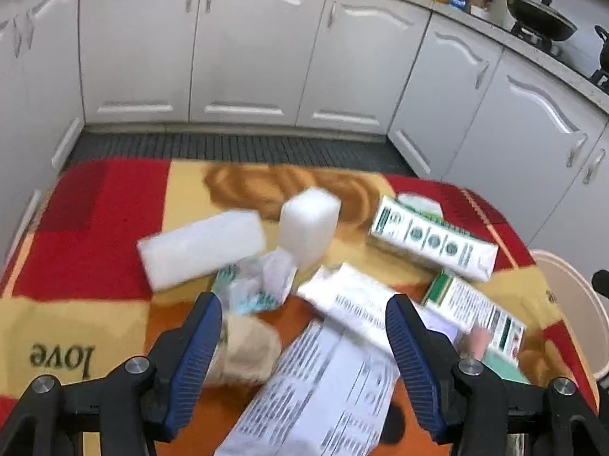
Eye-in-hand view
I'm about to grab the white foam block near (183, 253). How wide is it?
1.5in

